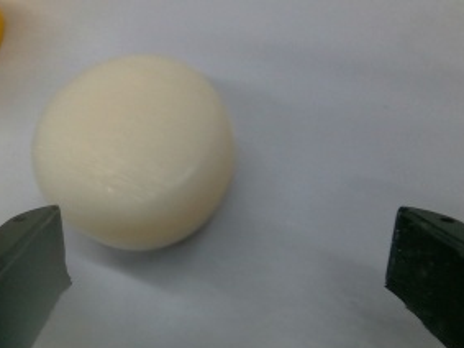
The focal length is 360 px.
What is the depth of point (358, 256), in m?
0.123
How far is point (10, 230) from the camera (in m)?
0.079
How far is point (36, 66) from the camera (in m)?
0.177
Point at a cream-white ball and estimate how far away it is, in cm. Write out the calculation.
Position in the image: (133, 151)
Edge pixels: (64, 216), (211, 87)
Apparent size = √((211 − 64)² + (216 − 87)²) = 196 px
Actual size ≈ 6.2 cm
Depth = focal length × actual size ÷ apparent size = 360 × 6.2 ÷ 196 = 11.4 cm
